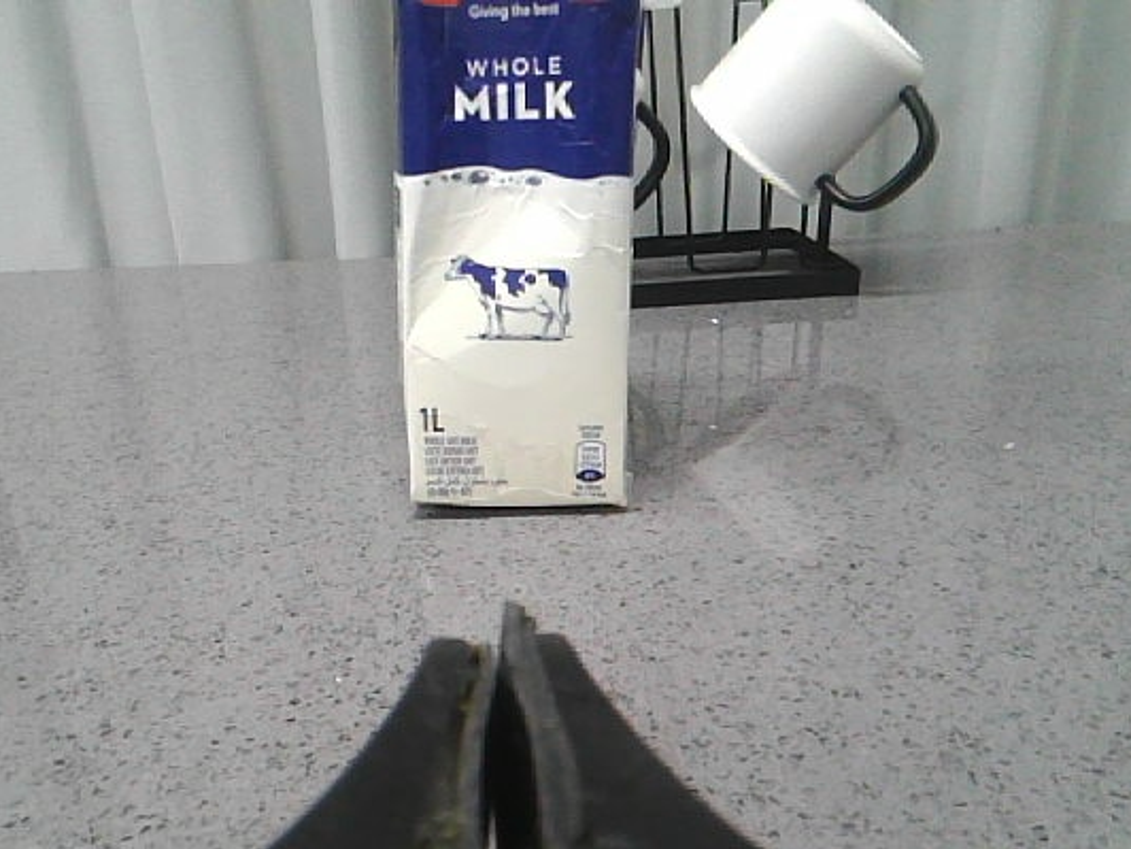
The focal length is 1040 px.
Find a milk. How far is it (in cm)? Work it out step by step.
Location: (517, 256)
Edges: (398, 254), (630, 254)
Size in pixels = 630 - 398 = 232 px
Real size ≈ 7.2 cm
Distance from the camera = focal length · real size / size in pixels = 1040 · 7.2 / 232 = 32.3 cm
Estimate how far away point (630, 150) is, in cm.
31.2
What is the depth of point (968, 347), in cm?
50.8
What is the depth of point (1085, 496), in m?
0.353
